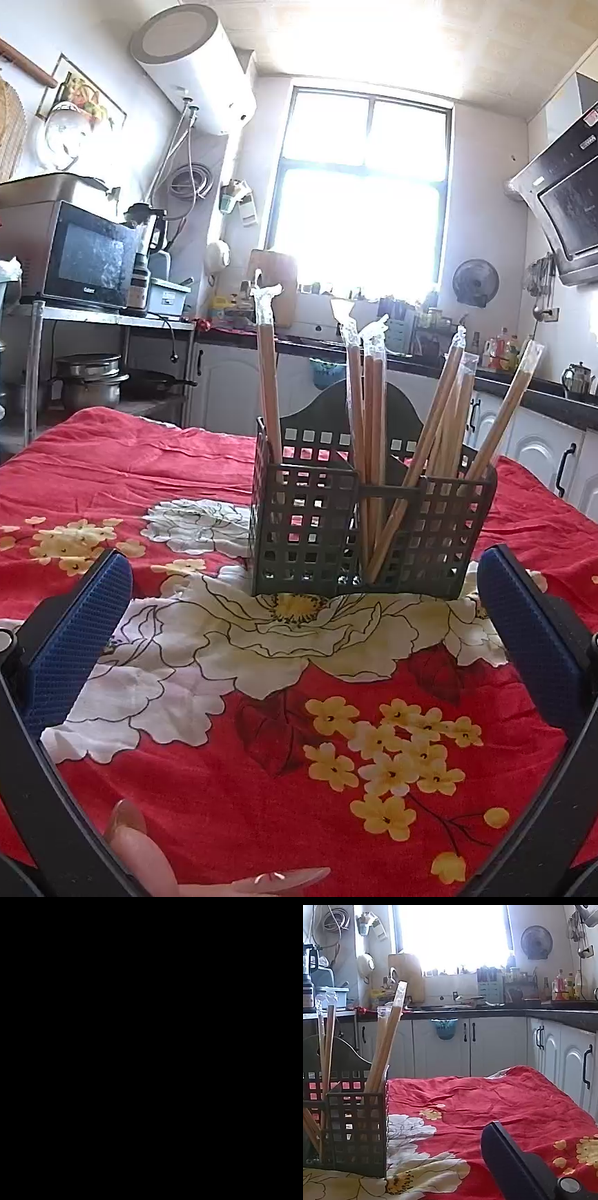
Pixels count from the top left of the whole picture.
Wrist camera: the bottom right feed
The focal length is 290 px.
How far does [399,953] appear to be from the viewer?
2487mm

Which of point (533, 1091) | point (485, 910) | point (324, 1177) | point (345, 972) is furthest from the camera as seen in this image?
point (485, 910)

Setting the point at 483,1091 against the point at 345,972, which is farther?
the point at 345,972

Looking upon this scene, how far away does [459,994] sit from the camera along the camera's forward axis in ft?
8.194

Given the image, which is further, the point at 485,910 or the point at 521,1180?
the point at 485,910

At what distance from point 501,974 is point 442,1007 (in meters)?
0.632

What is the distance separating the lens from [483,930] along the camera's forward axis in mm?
2481

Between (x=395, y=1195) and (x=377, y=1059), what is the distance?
14.3 centimetres

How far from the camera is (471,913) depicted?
2.480m

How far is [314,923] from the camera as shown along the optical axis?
197.4 cm

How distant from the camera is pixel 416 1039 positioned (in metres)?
2.032

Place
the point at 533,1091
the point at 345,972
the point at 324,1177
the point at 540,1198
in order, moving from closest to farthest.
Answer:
the point at 540,1198 → the point at 324,1177 → the point at 533,1091 → the point at 345,972

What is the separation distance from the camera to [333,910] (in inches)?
81.87

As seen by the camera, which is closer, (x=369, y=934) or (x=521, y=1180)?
(x=521, y=1180)

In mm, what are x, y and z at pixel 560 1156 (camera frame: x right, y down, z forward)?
(141, 122, 314)

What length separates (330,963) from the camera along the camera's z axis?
216.5 cm

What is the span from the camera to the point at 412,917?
2.547m

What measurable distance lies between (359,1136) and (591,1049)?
71.2cm

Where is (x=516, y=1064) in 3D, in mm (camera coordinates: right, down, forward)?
(476, 86, 1979)

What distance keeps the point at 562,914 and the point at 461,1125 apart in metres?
2.505

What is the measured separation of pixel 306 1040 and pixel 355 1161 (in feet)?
0.541

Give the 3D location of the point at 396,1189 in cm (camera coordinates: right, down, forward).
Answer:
(-4.9, 14.4, 27.1)

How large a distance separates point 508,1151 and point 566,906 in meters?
2.692
